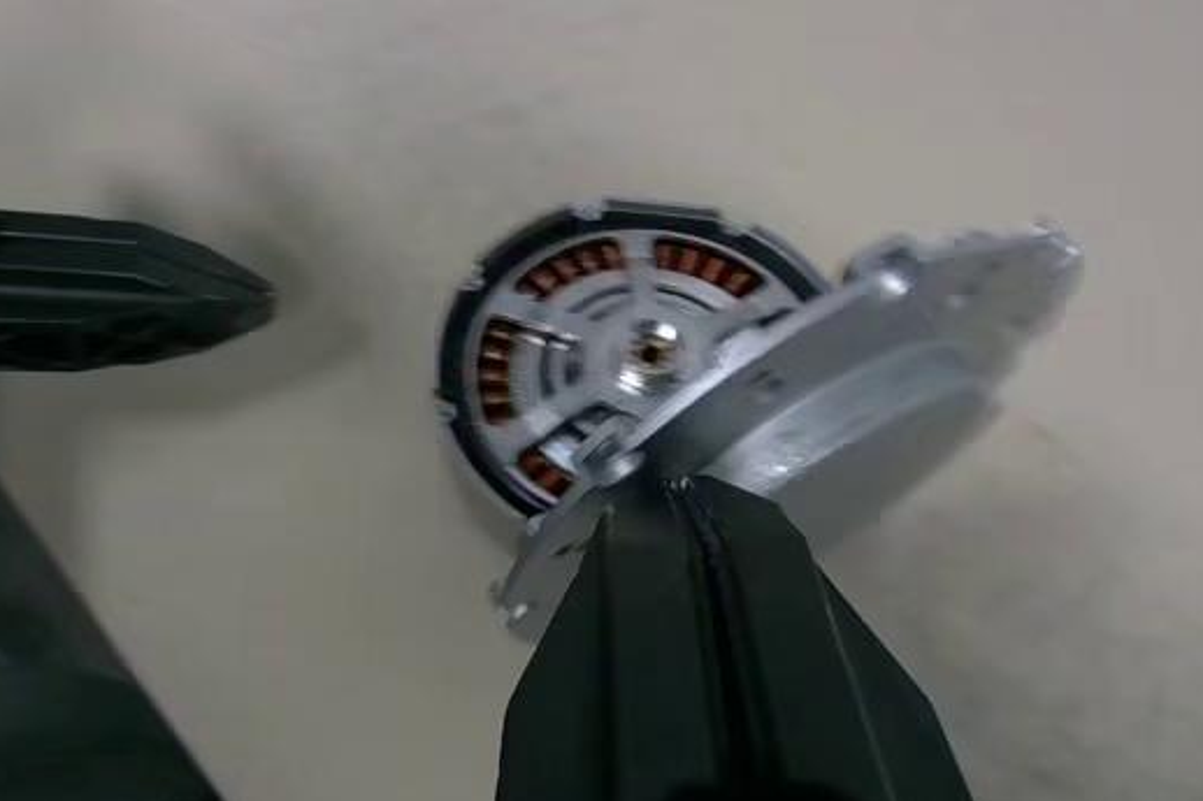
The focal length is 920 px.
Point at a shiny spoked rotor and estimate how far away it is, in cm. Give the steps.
Position in the image: (591, 314)
Edge pixels: (451, 432), (723, 219)
Apparent size = sqrt((723 - 451)**2 + (432 - 219)**2) = 345 px
Actual size ~ 7.6 cm
Distance = focal length * actual size / apparent size = 920 * 7.6 / 345 = 20.3 cm
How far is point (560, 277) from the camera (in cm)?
19.9
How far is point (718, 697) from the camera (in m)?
0.065
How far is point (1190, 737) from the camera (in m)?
0.182
